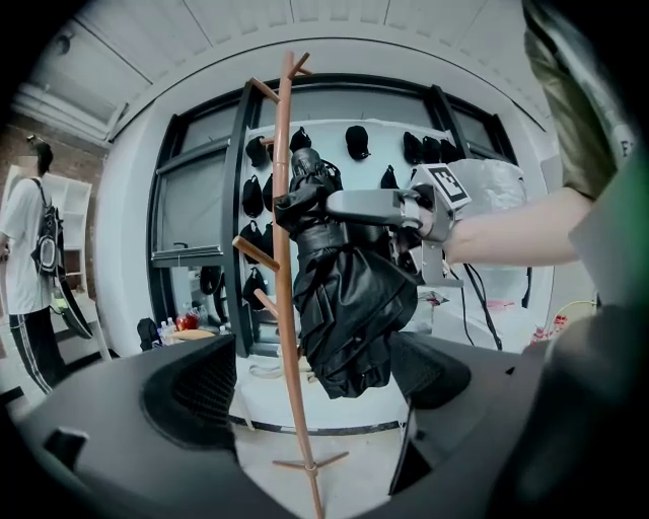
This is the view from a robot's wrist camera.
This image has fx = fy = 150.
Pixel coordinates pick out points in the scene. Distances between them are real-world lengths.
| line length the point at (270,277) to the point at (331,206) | 86.8 centimeters |
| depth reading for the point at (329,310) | 12.1 centimeters |
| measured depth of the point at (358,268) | 12.9 centimeters |
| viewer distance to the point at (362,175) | 87.0 centimeters |
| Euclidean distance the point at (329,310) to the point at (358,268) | 4.4 centimeters |
